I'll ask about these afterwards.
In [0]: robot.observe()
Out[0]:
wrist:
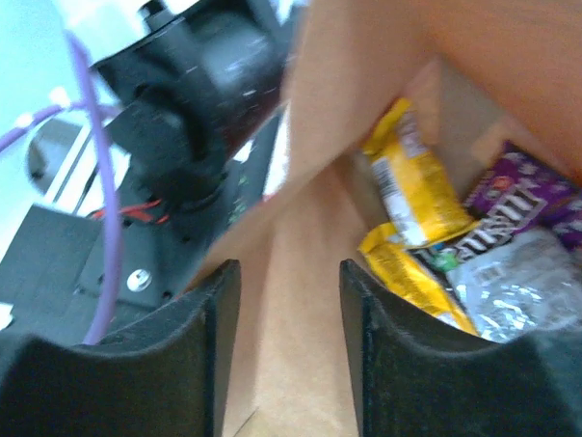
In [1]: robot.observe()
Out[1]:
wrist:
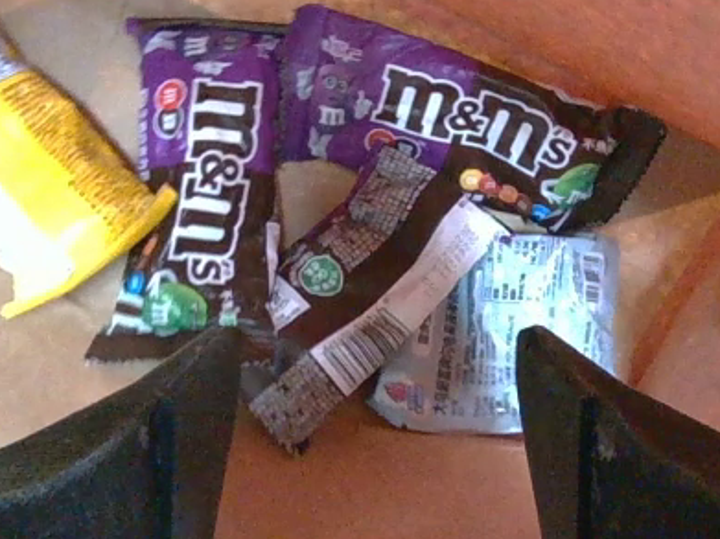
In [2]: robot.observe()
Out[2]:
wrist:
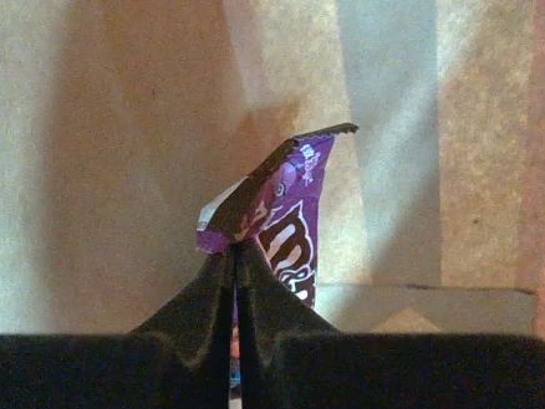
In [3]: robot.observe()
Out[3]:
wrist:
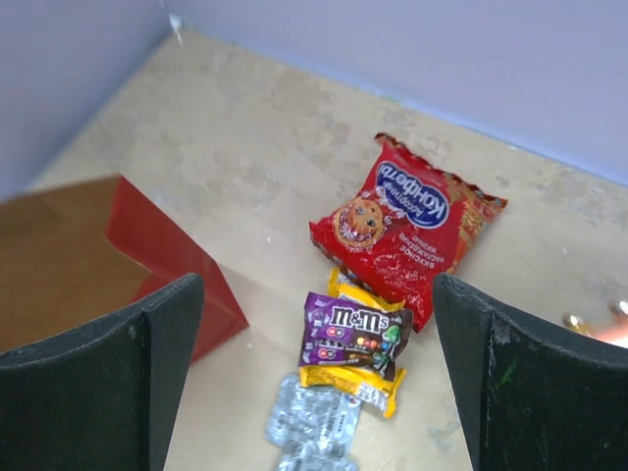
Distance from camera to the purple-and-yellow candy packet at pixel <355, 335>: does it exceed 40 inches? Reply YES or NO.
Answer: NO.
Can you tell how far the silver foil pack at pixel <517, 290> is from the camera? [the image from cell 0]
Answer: In camera coordinates, the silver foil pack at pixel <517, 290> has a depth of 10.9 inches.
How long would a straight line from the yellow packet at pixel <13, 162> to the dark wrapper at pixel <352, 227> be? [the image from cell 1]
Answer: Measured point to point, the yellow packet at pixel <13, 162> and the dark wrapper at pixel <352, 227> are 4.2 inches apart.
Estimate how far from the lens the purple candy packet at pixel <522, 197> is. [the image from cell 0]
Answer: In camera coordinates, the purple candy packet at pixel <522, 197> has a depth of 11.2 inches.
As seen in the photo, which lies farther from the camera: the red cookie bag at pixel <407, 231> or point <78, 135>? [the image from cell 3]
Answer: Of the red cookie bag at pixel <407, 231> and point <78, 135>, the more remote from the camera is point <78, 135>.
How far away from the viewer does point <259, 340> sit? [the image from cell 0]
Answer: The z-distance from the camera to point <259, 340> is 10.1 inches.
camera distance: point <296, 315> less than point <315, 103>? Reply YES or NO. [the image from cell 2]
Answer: YES.
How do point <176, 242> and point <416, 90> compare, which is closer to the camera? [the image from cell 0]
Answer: Point <176, 242> and point <416, 90> differ in depth, and the closer of them is point <176, 242>.
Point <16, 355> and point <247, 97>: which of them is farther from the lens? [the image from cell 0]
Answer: Measured from the camera, the farther of point <16, 355> and point <247, 97> is point <247, 97>.
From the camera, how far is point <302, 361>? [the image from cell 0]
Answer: Looking through the camera, point <302, 361> is about 10.1 inches away.
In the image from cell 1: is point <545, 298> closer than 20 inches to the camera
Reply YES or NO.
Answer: YES.
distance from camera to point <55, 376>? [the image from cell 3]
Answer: Point <55, 376> has a depth from the camera of 2.6 inches.
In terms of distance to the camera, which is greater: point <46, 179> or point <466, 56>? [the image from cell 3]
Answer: Of point <46, 179> and point <466, 56>, the more remote from the camera is point <46, 179>.
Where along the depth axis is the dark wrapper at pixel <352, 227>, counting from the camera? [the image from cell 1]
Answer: The range from the camera to the dark wrapper at pixel <352, 227> is 9.5 inches.
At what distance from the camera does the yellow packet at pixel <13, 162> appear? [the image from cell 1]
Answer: The yellow packet at pixel <13, 162> has a depth from the camera of 8.8 inches.
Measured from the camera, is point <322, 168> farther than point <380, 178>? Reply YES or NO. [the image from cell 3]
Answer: YES.
